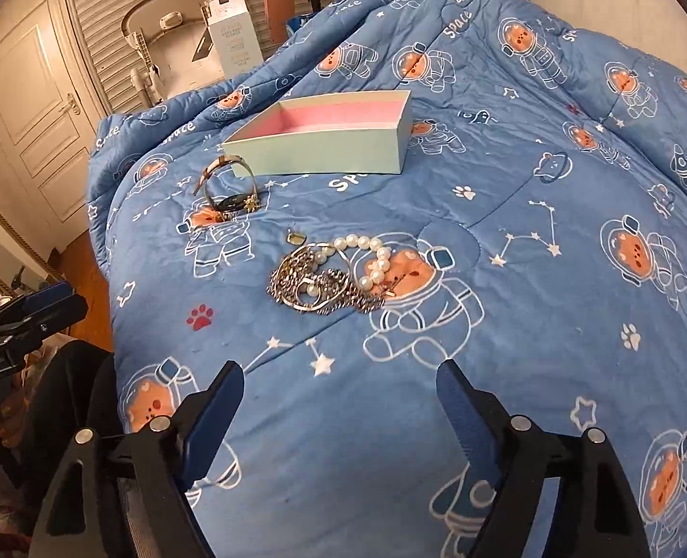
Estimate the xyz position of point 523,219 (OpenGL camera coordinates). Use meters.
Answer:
(0.154, 0.051, -0.215)

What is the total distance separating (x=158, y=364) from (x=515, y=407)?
22.3 cm

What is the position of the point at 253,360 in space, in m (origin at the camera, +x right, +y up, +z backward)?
(-0.054, -0.049, -0.166)

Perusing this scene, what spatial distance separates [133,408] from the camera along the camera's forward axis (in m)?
0.150

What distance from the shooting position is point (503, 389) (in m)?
0.134

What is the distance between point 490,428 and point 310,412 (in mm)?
99

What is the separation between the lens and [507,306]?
0.167m

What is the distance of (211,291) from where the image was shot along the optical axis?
20.4 cm

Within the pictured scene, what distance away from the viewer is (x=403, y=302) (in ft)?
0.600

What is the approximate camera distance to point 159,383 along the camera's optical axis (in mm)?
158

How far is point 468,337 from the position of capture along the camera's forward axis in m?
0.159

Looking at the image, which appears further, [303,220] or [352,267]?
[303,220]

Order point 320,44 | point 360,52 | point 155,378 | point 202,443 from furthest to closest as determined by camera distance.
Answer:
point 320,44
point 360,52
point 155,378
point 202,443

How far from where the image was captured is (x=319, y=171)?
29.2 centimetres

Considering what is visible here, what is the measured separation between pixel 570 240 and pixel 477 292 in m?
0.111

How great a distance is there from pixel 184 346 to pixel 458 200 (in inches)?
9.73

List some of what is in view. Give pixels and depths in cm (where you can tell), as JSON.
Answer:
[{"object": "pearl bracelet", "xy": [370, 257]}, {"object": "small charm", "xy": [295, 237], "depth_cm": 23.4}]

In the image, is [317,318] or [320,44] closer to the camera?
[317,318]
